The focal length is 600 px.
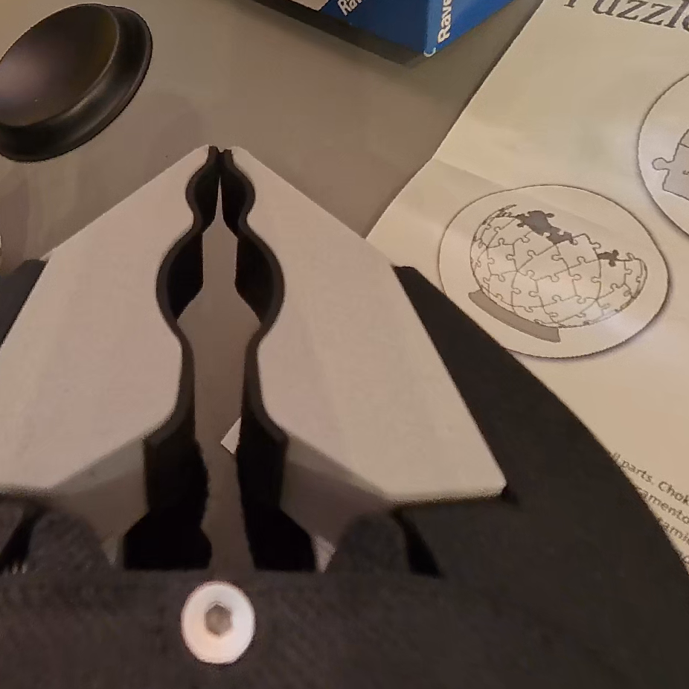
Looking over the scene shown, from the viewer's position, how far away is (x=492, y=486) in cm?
7.4

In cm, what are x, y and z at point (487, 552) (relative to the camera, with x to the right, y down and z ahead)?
(1.3, 1.9, 6.9)

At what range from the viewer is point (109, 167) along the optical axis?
217 mm

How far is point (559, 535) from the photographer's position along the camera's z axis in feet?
0.234

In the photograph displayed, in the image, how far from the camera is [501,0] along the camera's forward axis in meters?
0.189

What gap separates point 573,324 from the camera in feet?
0.527

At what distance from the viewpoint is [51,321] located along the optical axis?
0.257ft

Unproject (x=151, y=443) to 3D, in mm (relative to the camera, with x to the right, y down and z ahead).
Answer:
(-23, 10, 70)

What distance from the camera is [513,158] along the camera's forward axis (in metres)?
0.178

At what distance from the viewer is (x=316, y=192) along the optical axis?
0.191 m

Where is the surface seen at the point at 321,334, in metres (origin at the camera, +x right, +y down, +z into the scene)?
(-0.004, -0.003, 0.086)

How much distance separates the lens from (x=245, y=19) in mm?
225
